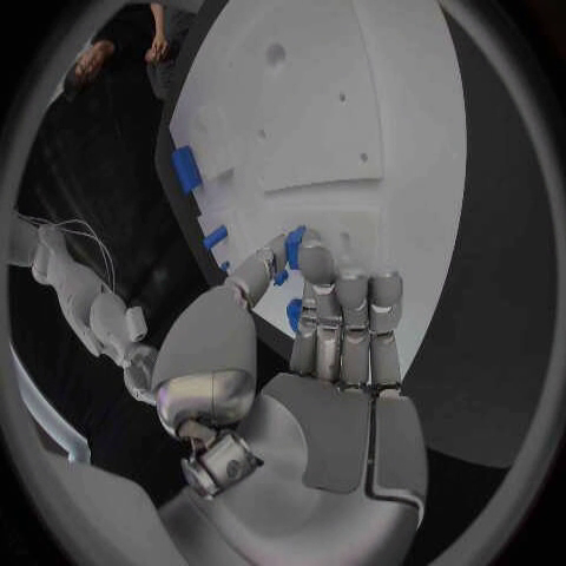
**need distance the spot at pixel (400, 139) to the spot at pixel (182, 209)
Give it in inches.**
21.5 in.

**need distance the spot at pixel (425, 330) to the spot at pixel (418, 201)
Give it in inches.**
3.6 in.

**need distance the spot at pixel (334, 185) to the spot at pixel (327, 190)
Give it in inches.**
0.3 in.

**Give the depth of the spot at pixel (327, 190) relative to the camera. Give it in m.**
0.111 m.

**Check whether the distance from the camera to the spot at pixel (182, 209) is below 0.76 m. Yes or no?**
Yes.

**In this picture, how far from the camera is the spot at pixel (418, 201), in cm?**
7.2 cm.

